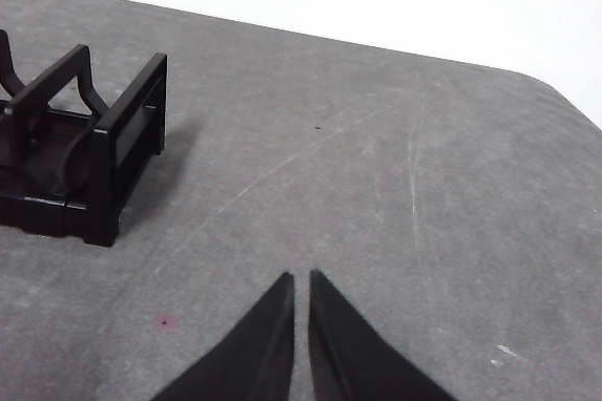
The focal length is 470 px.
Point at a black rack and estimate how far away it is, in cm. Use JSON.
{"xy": [45, 170], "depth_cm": 27.5}
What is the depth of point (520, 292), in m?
0.32
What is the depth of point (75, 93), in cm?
42.5
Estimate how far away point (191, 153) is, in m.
0.38
